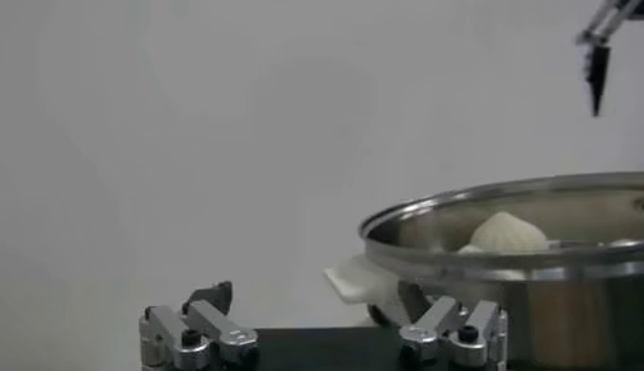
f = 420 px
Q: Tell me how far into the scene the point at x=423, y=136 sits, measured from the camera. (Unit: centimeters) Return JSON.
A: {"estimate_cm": 68.9}
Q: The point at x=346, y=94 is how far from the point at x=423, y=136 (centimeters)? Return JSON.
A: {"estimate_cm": 14.5}
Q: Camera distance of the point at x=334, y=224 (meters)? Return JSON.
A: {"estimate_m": 0.673}
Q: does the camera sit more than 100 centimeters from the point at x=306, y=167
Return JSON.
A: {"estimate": false}
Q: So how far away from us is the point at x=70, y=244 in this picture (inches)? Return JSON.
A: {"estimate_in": 23.3}
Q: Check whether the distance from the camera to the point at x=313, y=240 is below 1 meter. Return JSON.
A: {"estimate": true}
